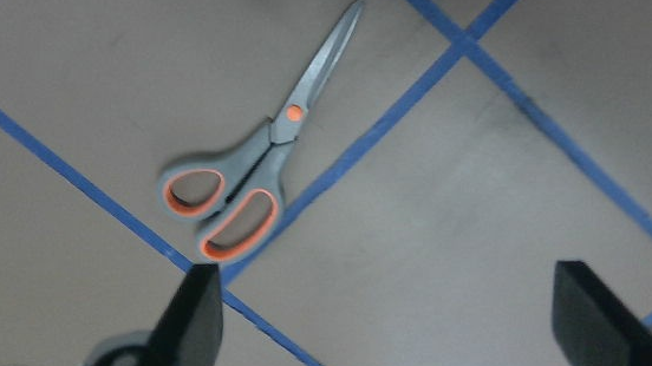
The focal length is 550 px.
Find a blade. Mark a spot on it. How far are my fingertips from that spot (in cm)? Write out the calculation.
Where the fingertips would meet: at (383, 314), depth ≈ 16.0 cm
Blade: at (288, 122), depth ≈ 32.5 cm
Forward = object depth - fingertip depth = 32.5 - 16.0 = 16.5 cm
Right of the fingertips ≈ -4.4 cm
Down from the fingertips ≈ -5.4 cm
Distance = sqrt(forward^2 + right^2 + down^2) = sqrt(16.5^2 + (-4.4)^2 + (-5.4)^2) = 17.9 cm
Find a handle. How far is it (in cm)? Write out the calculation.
Location: (262, 184)
Edge pixels: (239, 192), (275, 225)
Span in pixels = sqrt((275 - 239)^2 + (225 - 192)^2) = 49 px
Actual span ≈ 3.1 cm
Depth = focal length * actual span / span in pixels = 550 * 3.1 / 49 = 34.8 cm
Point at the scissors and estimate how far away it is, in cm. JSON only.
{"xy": [228, 193], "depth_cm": 33.9}
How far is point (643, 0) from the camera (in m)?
0.314
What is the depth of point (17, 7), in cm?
31.8
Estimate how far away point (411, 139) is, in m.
0.339
